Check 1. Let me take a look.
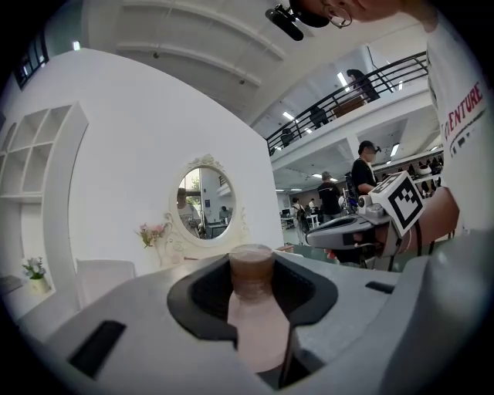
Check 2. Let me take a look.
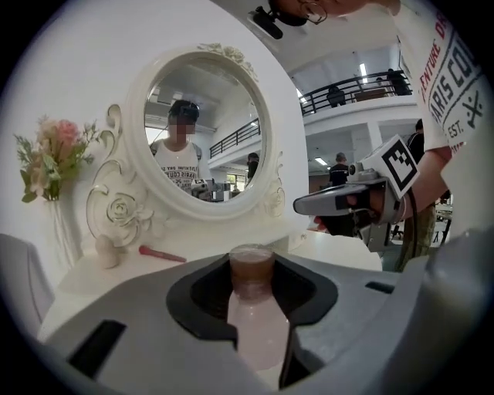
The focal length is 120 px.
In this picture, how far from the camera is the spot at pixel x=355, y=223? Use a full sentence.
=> The camera sees the spot at pixel x=355, y=223 at a depth of 15.3 centimetres.
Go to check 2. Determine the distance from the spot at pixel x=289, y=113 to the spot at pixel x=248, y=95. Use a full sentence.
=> The vector from the spot at pixel x=289, y=113 to the spot at pixel x=248, y=95 has a length of 37.8 centimetres.
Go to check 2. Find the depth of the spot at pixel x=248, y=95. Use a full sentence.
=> Seen from the camera, the spot at pixel x=248, y=95 lies at a depth of 43.7 centimetres.
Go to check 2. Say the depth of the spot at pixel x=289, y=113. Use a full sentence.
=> The z-distance from the camera to the spot at pixel x=289, y=113 is 66.9 centimetres.
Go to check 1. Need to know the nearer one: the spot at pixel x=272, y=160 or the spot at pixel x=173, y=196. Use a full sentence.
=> Depth-wise, of the spot at pixel x=272, y=160 and the spot at pixel x=173, y=196, the nearer is the spot at pixel x=173, y=196.
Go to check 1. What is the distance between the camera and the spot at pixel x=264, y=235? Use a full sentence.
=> From the look of it, the spot at pixel x=264, y=235 is 112.6 centimetres from the camera.
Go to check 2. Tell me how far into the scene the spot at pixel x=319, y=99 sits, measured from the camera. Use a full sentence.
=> In camera coordinates, the spot at pixel x=319, y=99 has a depth of 231.3 centimetres.
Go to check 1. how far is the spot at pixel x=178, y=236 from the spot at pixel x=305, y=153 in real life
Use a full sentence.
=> The direct distance between the spot at pixel x=305, y=153 and the spot at pixel x=178, y=236 works out to 331.5 centimetres.
